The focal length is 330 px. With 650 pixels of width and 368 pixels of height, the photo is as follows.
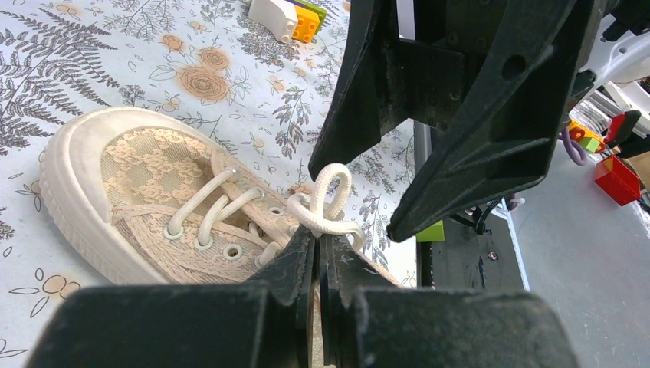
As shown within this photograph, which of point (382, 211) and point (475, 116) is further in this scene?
point (382, 211)

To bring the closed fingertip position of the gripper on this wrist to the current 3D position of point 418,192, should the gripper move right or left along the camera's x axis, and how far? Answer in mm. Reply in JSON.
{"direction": "right", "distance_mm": 39}

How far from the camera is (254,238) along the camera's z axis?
0.165m

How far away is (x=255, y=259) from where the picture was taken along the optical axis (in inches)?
6.19

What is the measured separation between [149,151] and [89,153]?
0.096ft

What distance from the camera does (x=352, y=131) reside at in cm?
18.6

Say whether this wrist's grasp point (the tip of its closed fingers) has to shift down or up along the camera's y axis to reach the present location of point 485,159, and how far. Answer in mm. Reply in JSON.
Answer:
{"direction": "up", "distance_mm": 31}

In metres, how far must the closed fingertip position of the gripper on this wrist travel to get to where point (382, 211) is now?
0.173

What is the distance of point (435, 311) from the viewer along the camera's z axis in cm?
3.2

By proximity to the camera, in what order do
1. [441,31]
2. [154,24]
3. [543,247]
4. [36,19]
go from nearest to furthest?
[441,31], [36,19], [154,24], [543,247]

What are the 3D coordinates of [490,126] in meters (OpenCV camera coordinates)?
(0.067, -0.025, 0.133)

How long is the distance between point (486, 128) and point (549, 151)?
3.5 cm

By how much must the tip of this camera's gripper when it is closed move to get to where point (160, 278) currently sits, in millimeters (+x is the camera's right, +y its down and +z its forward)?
(-75, 24, 2)

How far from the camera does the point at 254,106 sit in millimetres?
314

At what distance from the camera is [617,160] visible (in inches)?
25.74

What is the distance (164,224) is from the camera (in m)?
0.158

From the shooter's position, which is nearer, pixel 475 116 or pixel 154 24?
pixel 475 116

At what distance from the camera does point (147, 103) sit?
0.850 ft

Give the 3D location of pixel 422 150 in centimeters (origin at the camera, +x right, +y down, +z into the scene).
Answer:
(11.7, -4.5, 40.0)

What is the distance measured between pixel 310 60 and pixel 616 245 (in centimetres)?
54.0

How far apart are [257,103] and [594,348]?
16.65 inches

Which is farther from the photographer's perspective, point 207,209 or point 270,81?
point 270,81

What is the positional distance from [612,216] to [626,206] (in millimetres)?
103

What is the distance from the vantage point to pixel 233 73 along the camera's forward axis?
32.6cm

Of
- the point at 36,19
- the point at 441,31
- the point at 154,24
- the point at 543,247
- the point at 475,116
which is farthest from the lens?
the point at 543,247

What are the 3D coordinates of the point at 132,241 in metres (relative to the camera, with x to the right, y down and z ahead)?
(-0.090, 0.025, 0.153)

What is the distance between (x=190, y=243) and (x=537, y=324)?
0.152 m
